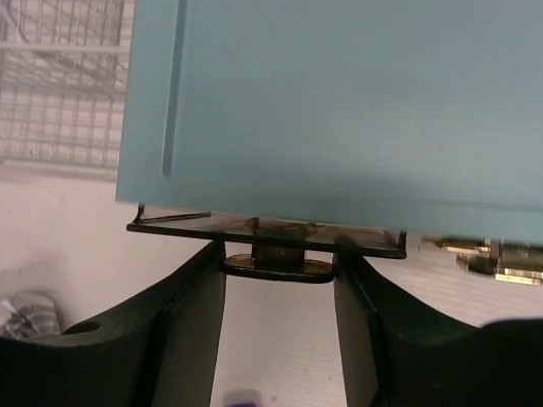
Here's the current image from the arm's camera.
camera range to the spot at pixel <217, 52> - 11.0 centimeters
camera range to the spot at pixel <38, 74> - 29.3 centimeters
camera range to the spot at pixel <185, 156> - 11.2 centimeters
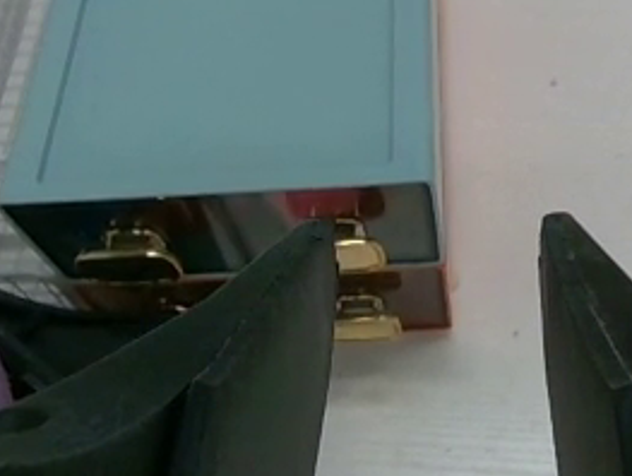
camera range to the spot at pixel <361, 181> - 35.0 centimeters
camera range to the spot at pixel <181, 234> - 38.6 centimeters
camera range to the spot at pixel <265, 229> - 38.2 centimeters
